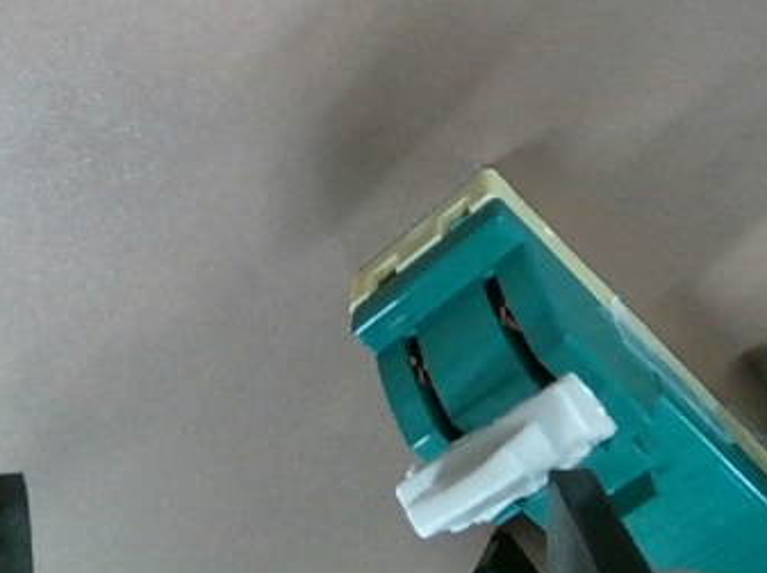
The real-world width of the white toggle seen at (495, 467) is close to 0.014 meters.
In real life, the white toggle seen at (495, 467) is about 0.043 meters long.
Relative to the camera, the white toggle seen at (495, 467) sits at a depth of 0.161 meters.
